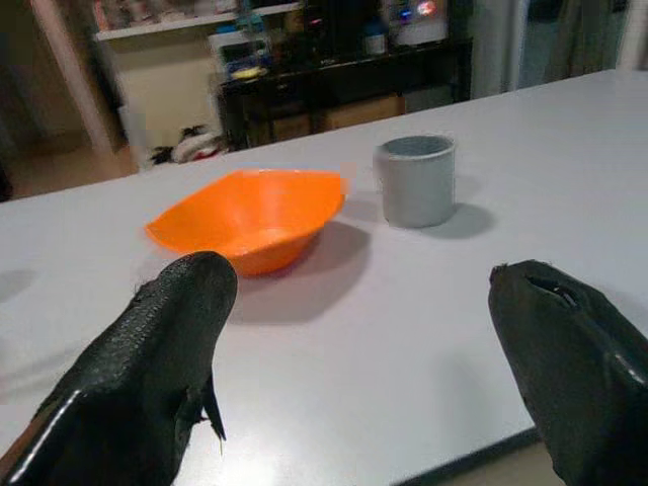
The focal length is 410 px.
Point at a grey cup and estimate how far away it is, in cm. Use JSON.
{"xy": [416, 176], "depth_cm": 39.9}
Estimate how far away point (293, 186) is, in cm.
45.9
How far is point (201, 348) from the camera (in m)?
0.08
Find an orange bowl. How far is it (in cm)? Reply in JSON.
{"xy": [248, 213], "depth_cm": 46.3}
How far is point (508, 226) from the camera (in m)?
0.41
